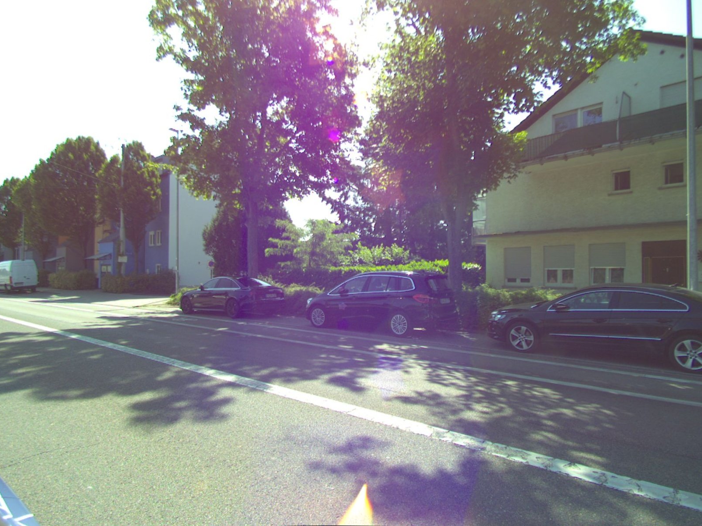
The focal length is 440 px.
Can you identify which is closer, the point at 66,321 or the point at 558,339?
the point at 558,339

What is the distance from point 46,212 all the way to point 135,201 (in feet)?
38.4

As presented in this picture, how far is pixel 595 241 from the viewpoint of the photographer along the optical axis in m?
17.5

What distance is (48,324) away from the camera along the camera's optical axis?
12127mm

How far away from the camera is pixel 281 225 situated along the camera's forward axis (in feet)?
78.6

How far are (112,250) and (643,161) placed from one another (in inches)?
1393

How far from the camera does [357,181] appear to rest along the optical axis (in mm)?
37085

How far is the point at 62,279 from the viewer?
122 feet

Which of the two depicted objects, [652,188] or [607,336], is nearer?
[607,336]

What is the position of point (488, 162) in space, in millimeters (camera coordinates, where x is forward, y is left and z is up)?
(12445, -3851, 2752)

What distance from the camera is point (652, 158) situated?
1619cm

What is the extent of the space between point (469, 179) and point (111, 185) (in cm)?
2997

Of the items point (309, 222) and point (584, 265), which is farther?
point (309, 222)

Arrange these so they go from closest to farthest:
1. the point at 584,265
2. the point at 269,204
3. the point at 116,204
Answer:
the point at 584,265 < the point at 269,204 < the point at 116,204

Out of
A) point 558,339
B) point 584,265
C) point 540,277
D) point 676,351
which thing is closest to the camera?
point 676,351

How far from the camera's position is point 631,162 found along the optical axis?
16656 millimetres

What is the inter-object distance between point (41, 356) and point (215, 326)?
5575mm

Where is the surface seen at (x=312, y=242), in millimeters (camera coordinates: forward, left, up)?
(22629, 2016, 1055)

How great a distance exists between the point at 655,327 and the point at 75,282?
132 feet

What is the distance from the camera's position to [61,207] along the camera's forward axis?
3578cm

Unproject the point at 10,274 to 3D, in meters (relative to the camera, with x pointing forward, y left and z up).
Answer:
(33.53, 26.84, -0.90)

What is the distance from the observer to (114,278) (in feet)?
103

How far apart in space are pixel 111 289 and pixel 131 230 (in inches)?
177
